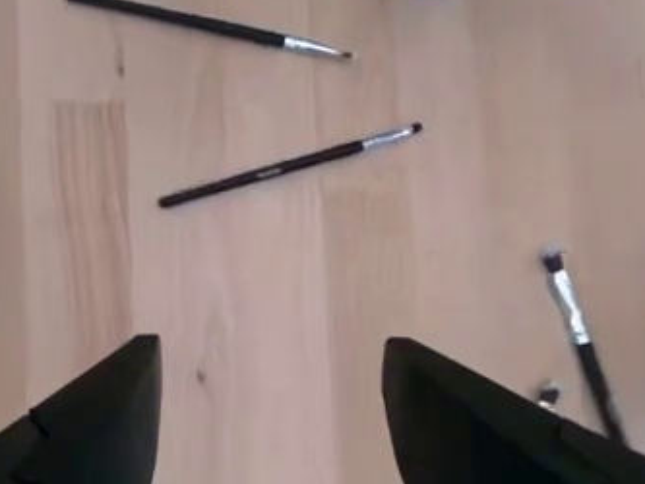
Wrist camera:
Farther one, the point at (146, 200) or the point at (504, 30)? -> the point at (504, 30)
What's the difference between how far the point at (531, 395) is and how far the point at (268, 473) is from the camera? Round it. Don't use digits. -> six centimetres
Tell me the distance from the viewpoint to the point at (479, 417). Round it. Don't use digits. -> eight centimetres
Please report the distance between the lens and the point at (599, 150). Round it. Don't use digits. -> thirty-eight centimetres
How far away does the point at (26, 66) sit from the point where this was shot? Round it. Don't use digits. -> twenty-seven centimetres
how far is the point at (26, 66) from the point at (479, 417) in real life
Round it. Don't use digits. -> twenty-six centimetres
